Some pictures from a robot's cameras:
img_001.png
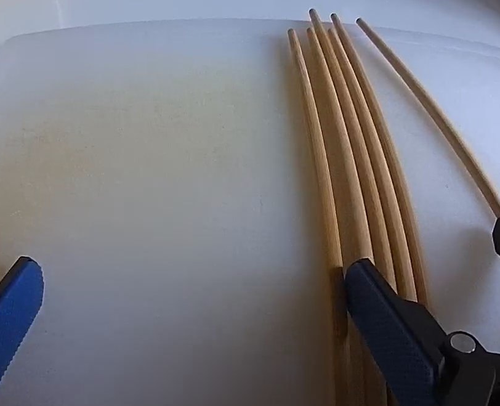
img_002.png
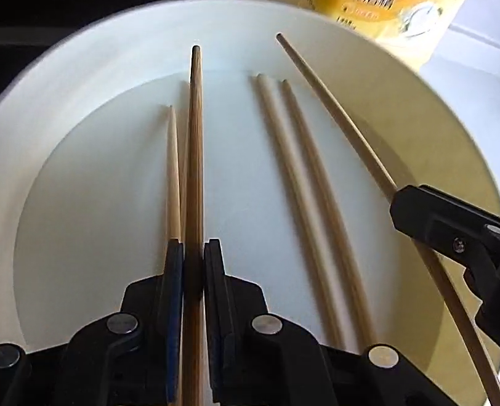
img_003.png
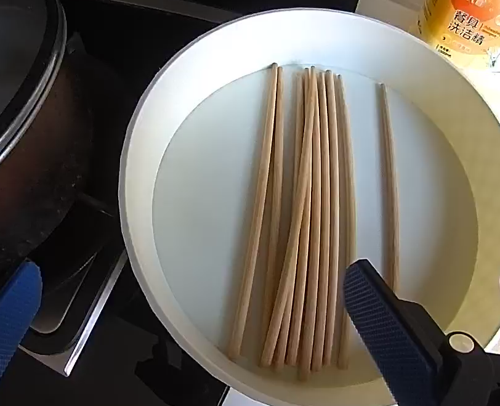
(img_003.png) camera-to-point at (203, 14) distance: 0.36 m
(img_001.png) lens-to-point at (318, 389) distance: 0.11 m
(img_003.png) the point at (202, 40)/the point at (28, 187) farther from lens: the point at (202, 40)
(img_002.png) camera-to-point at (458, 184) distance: 0.22 m
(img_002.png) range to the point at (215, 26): 0.22 m
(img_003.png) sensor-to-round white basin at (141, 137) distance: 0.23 m
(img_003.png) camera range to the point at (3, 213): 0.15 m
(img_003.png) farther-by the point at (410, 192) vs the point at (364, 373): 0.05 m
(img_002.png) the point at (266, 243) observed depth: 0.21 m
